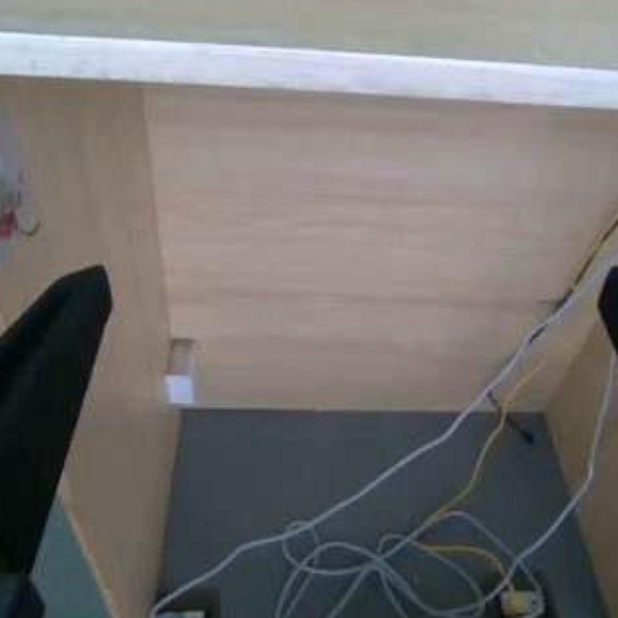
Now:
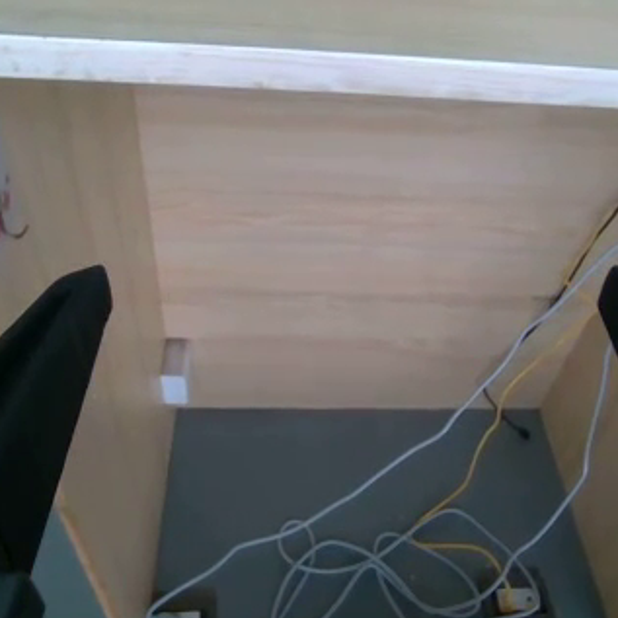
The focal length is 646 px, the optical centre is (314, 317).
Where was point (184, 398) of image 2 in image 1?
[189, 398]
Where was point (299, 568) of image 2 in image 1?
[303, 569]
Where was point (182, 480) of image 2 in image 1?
[187, 480]
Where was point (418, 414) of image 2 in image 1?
[422, 416]
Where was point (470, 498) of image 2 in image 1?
[474, 500]
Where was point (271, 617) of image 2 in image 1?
[275, 617]
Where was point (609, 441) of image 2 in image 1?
[614, 445]
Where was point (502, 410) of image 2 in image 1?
[506, 413]
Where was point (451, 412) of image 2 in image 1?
[456, 415]
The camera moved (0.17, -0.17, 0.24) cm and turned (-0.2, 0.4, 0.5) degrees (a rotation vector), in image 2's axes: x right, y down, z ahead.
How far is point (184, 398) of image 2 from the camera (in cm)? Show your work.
Match in image 1: (189, 398)
Lens distortion: small
With the camera's turn undone = (189, 398) rotated by (0.2, -0.4, -0.5) degrees = (185, 397)
Disparity in x = 185 - 184 = 1 px, too small to triangulate
Estimated depth ~ 113.1 cm
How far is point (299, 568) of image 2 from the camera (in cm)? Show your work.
Match in image 1: (303, 569)
Lens distortion: small
With the camera's turn undone = (303, 569) rotated by (0.2, -0.4, -0.5) degrees = (301, 567)
Disparity in x = 301 - 299 = 2 px, too small to triangulate
Estimated depth ~ 113.5 cm
